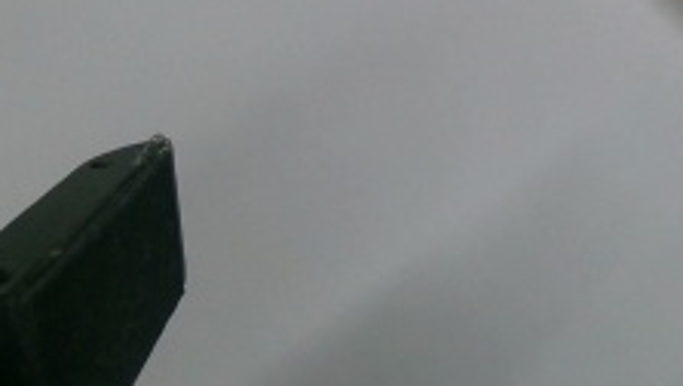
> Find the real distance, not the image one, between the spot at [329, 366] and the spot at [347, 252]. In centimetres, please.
2.5 cm.
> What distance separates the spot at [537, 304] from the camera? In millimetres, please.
141 mm.
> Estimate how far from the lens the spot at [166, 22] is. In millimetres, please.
197 mm.
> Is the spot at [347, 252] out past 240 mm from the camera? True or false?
False.
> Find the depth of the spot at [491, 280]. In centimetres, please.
14.5 cm.
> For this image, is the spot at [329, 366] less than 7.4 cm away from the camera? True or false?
False.
